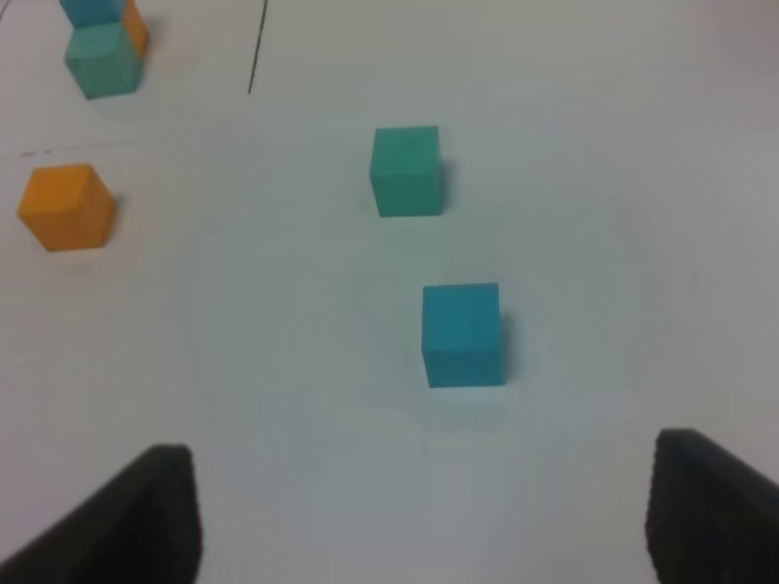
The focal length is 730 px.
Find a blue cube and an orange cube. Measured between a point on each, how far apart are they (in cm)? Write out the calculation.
Blue cube: at (460, 315), depth ≈ 35.6 cm
Orange cube: at (66, 207), depth ≈ 44.0 cm
Difference across the image ≈ 23.5 cm
Depth difference = 44.0 − 35.6 = 8.4 cm
Total distance = √(difference across the image² + depth difference²) = √(23.5² + 8.4²) = 25.0 cm
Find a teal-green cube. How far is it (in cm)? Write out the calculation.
Position in the image: (407, 181)
Edge pixels: (404, 127), (408, 216)
Size in the image = √((408 − 404)² + (216 − 127)²) = 89 px
Real size ≈ 5.3 cm
Distance from the camera = focal length × real size ÷ size in the image = 730 × 5.3 ÷ 89 = 43.5 cm
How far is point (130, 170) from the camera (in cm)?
50.7
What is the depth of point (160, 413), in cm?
38.5
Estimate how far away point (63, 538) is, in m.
0.088
